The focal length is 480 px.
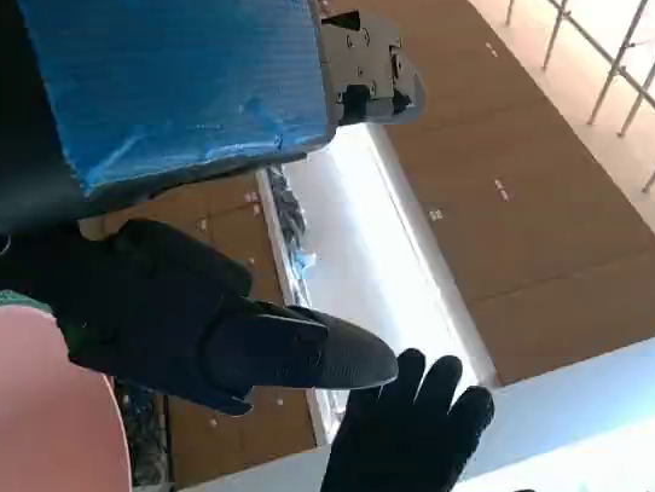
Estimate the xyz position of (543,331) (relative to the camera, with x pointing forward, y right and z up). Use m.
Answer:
(1.786, 0.825, -0.328)

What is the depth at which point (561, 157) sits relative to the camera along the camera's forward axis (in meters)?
2.158

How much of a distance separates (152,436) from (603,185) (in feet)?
6.757

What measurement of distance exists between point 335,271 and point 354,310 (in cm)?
20.5

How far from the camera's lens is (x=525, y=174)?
214.2cm

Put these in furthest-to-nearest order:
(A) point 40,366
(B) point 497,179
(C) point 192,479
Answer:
(B) point 497,179 → (C) point 192,479 → (A) point 40,366

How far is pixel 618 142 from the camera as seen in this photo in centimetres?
245.5

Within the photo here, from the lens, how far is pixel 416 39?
8.790ft

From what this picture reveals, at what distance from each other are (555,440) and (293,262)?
134.7 cm

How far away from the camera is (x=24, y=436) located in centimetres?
30.4

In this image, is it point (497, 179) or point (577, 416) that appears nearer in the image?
point (577, 416)

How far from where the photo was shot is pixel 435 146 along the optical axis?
2297 millimetres

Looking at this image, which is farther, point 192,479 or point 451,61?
point 451,61

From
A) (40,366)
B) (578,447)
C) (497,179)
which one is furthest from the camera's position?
(497,179)

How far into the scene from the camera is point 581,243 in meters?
1.935

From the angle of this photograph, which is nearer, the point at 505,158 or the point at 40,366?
the point at 40,366

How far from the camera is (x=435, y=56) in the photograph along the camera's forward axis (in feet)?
8.504

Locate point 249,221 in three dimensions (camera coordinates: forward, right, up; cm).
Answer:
(209.1, -34.1, 10.6)

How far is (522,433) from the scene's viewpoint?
95.6 centimetres

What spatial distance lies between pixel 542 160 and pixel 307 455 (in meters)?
1.788

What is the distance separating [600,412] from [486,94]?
184.9 cm

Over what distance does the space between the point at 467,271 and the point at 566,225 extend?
477 millimetres

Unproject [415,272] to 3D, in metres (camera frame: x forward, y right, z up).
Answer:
(2.074, 0.385, -0.116)
